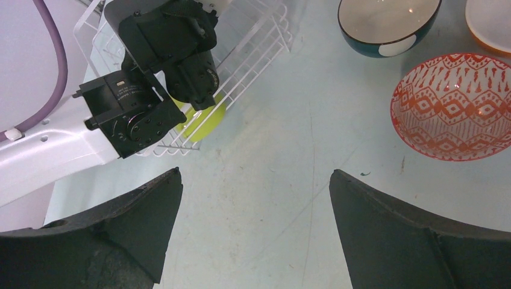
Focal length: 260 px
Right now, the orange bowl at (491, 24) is 34.4 centimeters from the gripper tips.
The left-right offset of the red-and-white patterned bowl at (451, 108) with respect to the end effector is 23.0 centimeters to the right.
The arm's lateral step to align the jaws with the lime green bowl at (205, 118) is 8.2 centimeters to the left.
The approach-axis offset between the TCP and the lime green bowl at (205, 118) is 21.4 centimeters.
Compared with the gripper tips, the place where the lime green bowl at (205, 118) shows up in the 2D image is higher.
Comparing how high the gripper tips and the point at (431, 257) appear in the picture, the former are higher.
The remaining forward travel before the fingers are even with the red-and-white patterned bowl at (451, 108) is 14.1 centimeters.
